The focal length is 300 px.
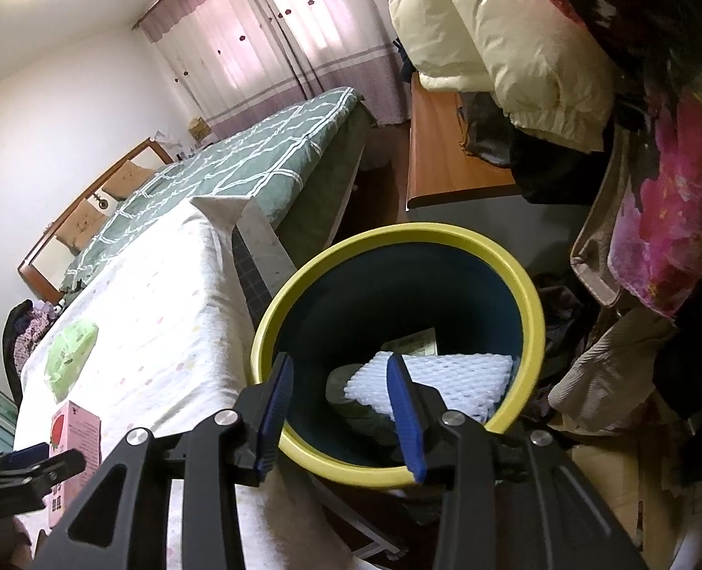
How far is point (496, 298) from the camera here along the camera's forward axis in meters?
0.241

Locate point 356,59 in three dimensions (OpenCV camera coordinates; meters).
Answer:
(0.076, -2.025, 2.146)

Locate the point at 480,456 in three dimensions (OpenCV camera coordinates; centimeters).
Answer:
(3.2, 4.2, 6.0)

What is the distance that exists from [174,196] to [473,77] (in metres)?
1.787

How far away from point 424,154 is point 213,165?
1.456 m

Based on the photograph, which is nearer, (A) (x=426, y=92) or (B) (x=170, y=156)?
(A) (x=426, y=92)

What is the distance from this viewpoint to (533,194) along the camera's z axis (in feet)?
1.032

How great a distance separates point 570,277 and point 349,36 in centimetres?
268.0

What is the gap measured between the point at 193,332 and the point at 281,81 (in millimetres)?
3067

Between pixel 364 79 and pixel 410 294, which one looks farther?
pixel 364 79

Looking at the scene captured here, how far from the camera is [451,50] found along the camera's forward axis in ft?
0.647

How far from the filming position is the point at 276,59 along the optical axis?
7.422 feet

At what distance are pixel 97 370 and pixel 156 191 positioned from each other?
2.334 meters

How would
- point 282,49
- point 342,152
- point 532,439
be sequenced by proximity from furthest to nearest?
1. point 282,49
2. point 342,152
3. point 532,439

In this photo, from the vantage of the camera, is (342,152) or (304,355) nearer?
(304,355)

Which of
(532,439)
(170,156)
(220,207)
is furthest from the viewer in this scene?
(170,156)

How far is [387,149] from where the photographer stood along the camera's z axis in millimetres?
2269

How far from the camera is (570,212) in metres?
0.466

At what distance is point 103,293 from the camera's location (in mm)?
379

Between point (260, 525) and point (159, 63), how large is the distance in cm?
413.4

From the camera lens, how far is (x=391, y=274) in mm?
311

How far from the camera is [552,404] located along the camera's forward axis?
377 millimetres

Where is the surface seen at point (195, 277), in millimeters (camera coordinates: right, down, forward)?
(-162, -9, 285)
